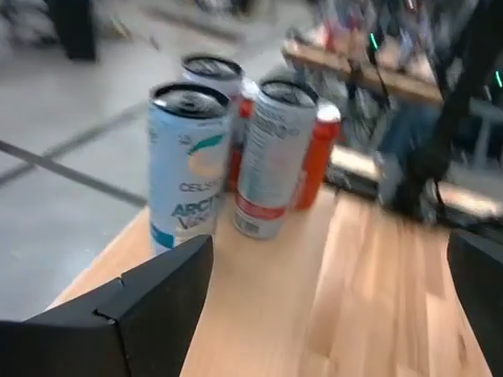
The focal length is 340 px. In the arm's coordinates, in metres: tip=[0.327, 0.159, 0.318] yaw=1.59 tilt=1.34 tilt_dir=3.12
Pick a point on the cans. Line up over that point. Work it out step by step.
Cans: at (191, 162)
Going straight down, the gripper lands: below the picture
Error right in the picture ≈ -0.072 m
Error up in the picture ≈ 0.123 m
Picture right, in the arm's axes = (cos(yaw), sin(yaw)) = (cos(1.59), sin(1.59)) = (-0.019, 1.000)
Picture up, in the arm's axes = (-sin(yaw), cos(yaw)) = (-1.000, -0.019)
Move = error right × picture right + error up × picture up = -0.072 × (-0.019, 1.000) + 0.123 × (-1.000, -0.019) = (-0.122, -0.074) m
New position = tip + move = (0.327, 0.159) + (-0.122, -0.074) = (0.205, 0.085) m
Length of the move = √((-0.122)² + (-0.074)²) = 0.143 m
Lined up before the move (within 0.02 m)? 0.143 ≥ 0.02, so no
